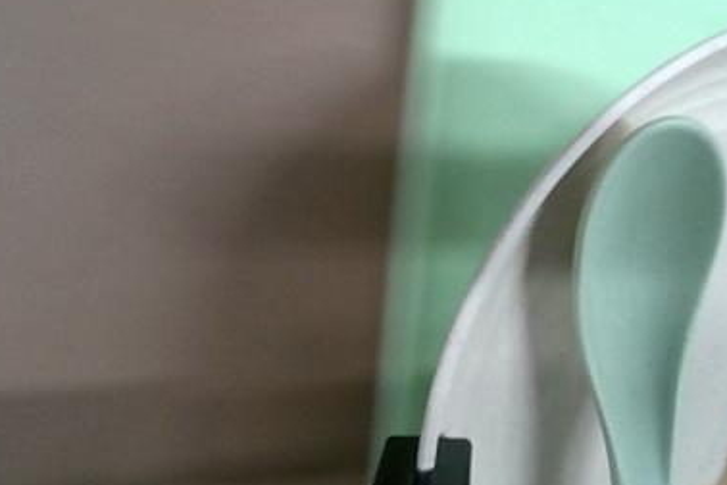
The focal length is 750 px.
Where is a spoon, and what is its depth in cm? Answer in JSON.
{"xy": [652, 216], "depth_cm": 16.2}
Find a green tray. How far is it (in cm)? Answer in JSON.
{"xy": [551, 4], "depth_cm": 23.1}
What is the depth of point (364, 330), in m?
0.22
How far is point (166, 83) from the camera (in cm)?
19.4
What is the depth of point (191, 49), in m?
0.20
